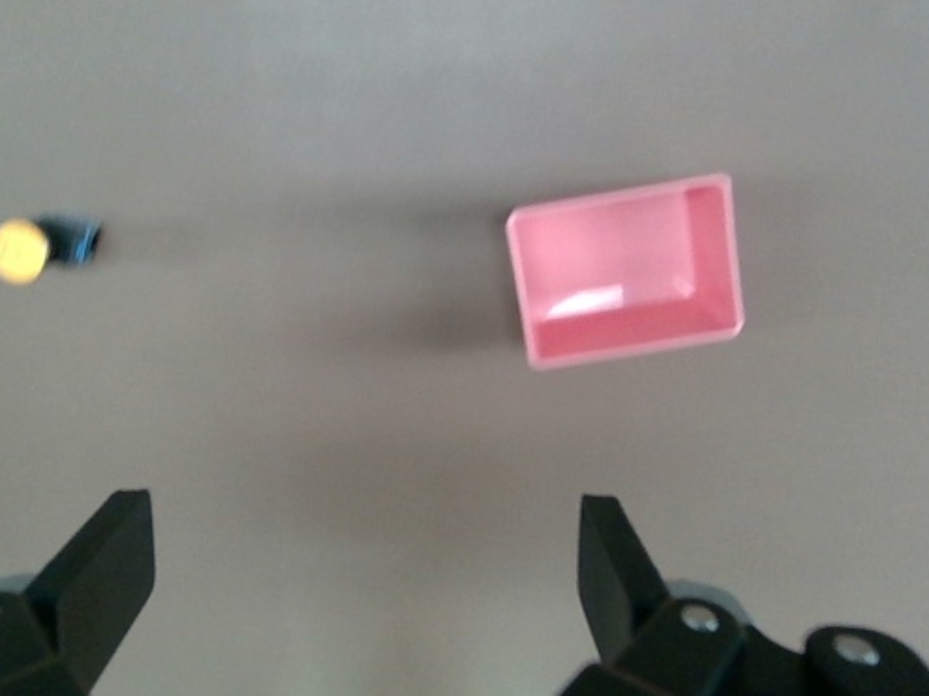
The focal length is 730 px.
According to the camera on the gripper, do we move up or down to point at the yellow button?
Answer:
Up
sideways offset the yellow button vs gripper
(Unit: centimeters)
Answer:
Left by 25.8 cm
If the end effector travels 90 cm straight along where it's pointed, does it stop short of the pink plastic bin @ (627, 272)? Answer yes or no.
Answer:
No
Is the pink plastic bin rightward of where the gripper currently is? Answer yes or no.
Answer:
Yes
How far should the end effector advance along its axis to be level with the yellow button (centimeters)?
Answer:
About 33.0 cm
